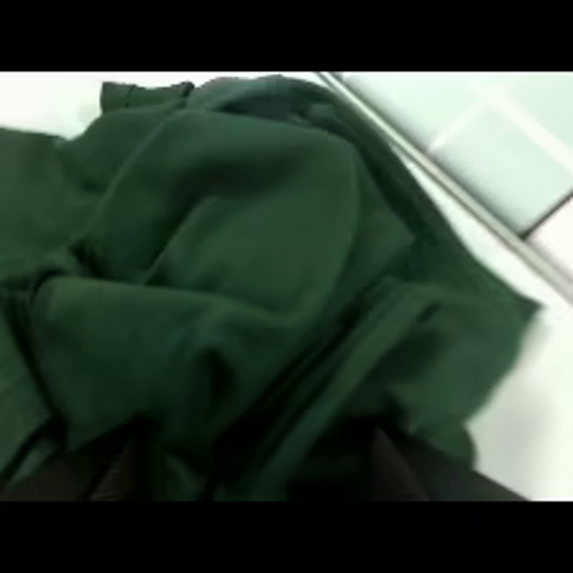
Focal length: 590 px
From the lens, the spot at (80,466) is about 0.16 m away.
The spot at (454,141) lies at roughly 0.27 m from the camera.
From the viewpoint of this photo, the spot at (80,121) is 0.33 m away.
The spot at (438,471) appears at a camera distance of 0.15 m.
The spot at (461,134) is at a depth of 0.27 m.
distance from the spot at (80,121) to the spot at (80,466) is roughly 0.23 m
